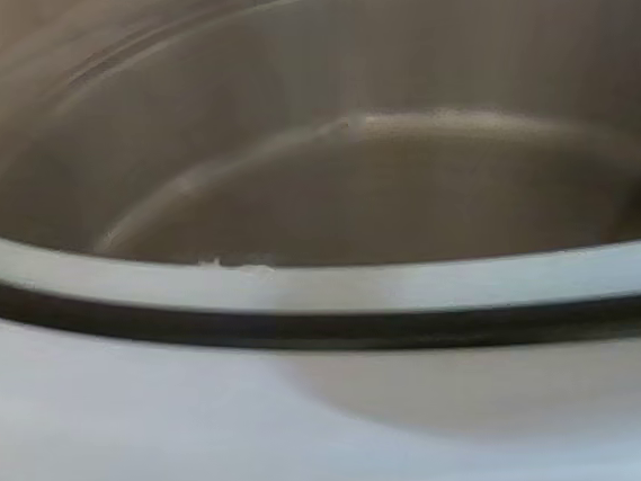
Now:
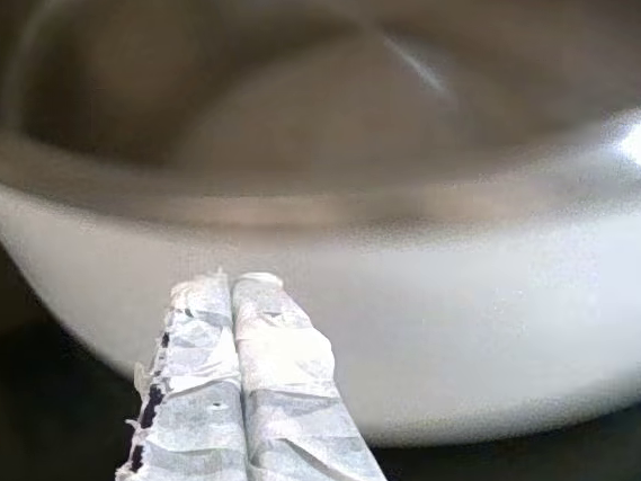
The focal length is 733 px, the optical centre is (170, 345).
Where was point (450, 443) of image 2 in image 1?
out of view
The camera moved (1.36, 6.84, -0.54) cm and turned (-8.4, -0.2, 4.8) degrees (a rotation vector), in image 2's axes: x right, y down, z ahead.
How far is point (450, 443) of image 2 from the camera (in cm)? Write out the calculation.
Same point in image 1: out of view, so can't triangulate
Depth by eye: about 22.1 cm
